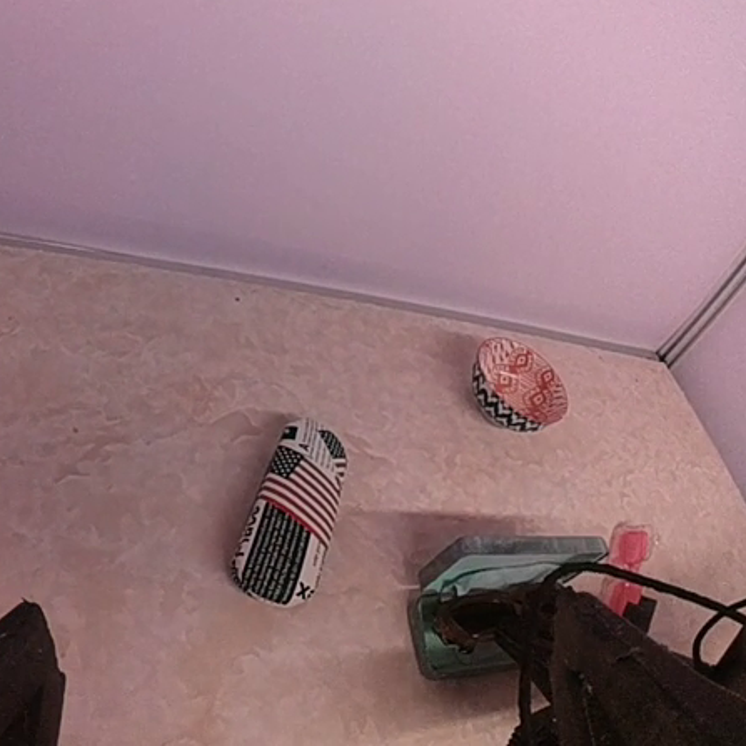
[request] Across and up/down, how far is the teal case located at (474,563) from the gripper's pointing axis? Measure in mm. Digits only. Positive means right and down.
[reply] [+125, +218]
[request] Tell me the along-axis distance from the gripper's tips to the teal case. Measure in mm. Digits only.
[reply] 214
